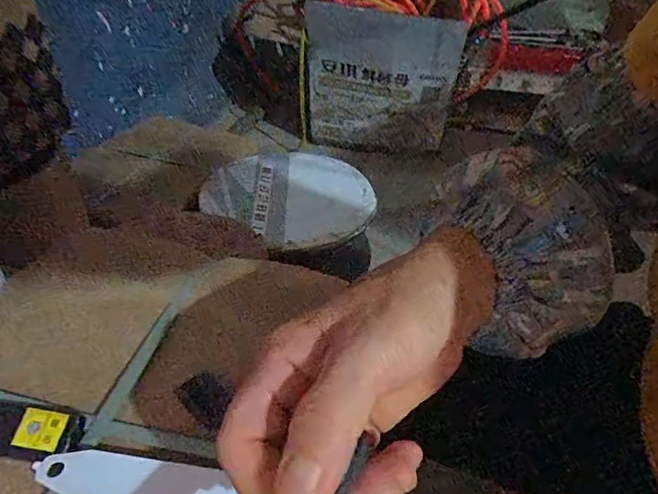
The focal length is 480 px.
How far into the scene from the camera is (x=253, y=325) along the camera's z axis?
0.30 m

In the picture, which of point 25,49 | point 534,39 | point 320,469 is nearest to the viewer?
point 320,469

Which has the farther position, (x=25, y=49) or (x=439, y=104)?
(x=439, y=104)

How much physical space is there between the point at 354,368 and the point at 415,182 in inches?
48.60

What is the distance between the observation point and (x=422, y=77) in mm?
1131

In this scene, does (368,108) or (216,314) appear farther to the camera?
(368,108)

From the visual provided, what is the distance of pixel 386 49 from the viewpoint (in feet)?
3.64

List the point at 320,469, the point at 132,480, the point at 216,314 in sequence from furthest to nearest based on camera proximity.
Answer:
the point at 216,314 → the point at 132,480 → the point at 320,469

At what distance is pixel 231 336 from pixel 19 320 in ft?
0.41

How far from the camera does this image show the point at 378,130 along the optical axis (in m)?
1.22

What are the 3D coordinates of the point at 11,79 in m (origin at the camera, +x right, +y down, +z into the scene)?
(-0.317, -0.167, 0.484)

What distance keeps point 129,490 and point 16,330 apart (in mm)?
129

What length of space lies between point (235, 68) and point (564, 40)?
87.4 centimetres

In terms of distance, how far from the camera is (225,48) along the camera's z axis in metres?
1.05

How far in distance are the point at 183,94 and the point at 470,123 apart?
75.4 centimetres

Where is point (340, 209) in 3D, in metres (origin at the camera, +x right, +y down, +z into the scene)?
(0.017, -0.056, 0.727)

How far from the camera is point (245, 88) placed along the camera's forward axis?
1.21 meters

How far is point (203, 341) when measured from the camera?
28.9 cm

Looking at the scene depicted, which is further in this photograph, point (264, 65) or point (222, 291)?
point (264, 65)

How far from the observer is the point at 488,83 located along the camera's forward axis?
4.261 feet

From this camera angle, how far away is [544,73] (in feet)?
4.36

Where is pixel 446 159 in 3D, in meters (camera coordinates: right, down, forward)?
(0.330, -0.246, 1.362)

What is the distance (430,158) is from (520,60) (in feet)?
1.15
